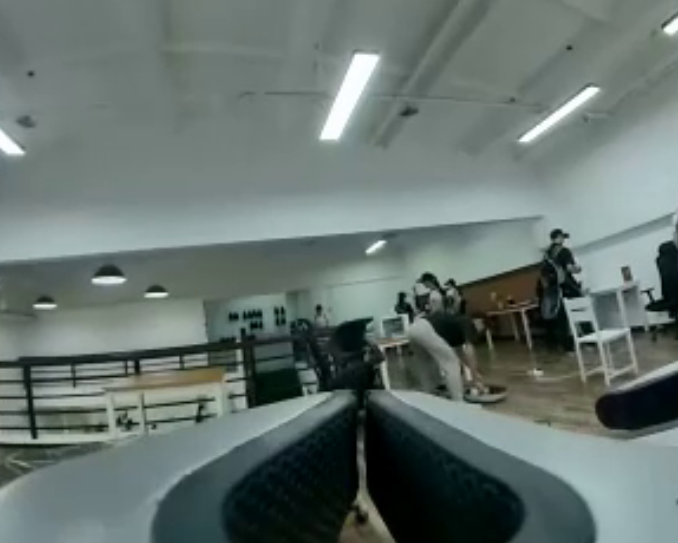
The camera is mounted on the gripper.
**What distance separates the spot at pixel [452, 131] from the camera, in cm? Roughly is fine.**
467 cm

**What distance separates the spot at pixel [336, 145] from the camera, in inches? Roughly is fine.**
181 in

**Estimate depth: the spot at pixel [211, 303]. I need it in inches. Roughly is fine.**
203 in

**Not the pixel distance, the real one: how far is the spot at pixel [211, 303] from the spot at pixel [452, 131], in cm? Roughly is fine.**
431 cm

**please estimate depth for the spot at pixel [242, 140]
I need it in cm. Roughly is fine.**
427 cm

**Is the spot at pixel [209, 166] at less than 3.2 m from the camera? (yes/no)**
no

